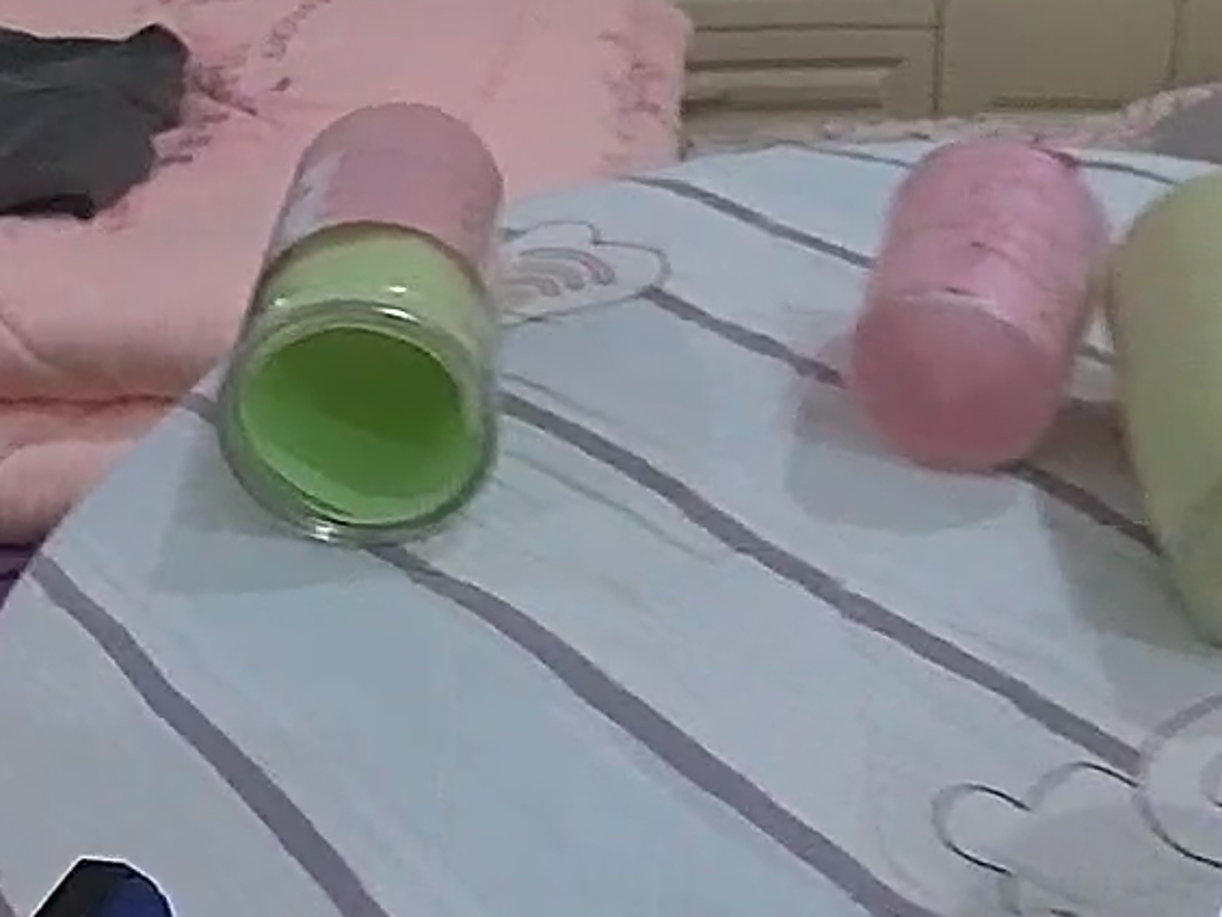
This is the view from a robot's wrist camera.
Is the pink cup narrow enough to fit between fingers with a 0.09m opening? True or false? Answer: True
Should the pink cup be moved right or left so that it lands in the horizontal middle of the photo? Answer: Left
